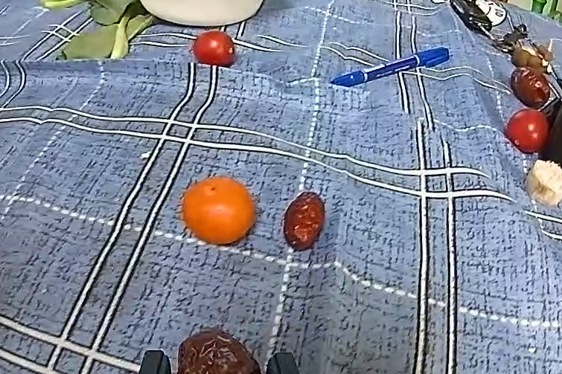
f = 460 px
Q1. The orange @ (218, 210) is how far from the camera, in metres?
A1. Somewhere near 0.204 m.

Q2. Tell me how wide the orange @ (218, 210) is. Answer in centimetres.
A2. I'd put it at 3.4 cm.

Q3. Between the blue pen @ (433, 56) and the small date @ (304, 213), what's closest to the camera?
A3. Should be the small date.

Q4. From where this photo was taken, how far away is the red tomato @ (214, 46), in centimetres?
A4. It's roughly 31.3 cm from the lens.

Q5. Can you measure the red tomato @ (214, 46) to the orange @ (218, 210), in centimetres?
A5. Around 17.0 cm, point to point.

